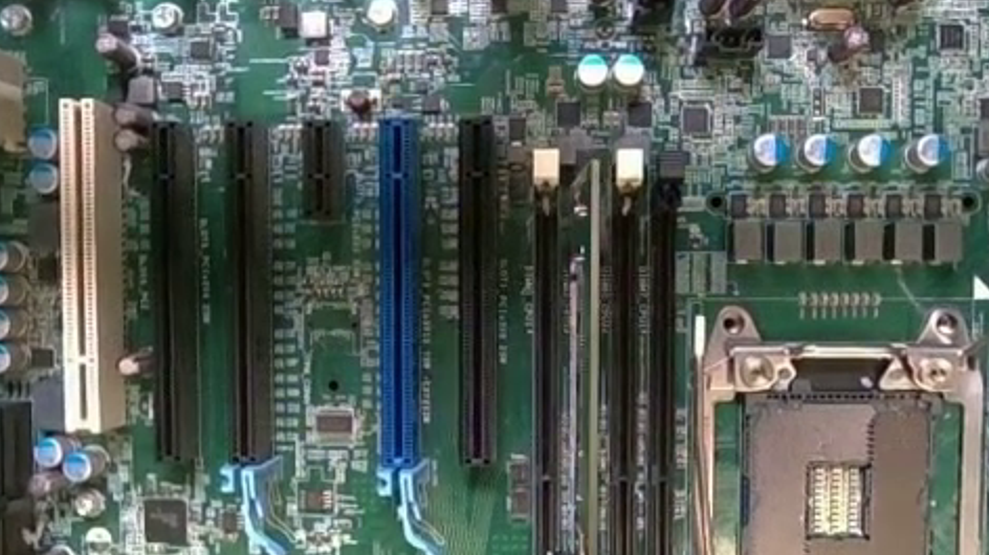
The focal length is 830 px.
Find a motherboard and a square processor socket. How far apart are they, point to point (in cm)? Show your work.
Motherboard: pixel (403, 285), depth ~ 21.5 cm
Square processor socket: pixel (837, 463), depth ~ 21.8 cm
Offset in the image plane ~ 12.3 cm
Depth offset = 21.8 - 21.5 = 0.3 cm
Total distance = sqrt(offset in the image plane**2 + depth offset**2) = sqrt(12.3**2 + 0.3**2) = 12.3 cm
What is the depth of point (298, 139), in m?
0.220
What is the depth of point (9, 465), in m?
0.214
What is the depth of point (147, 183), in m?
0.219
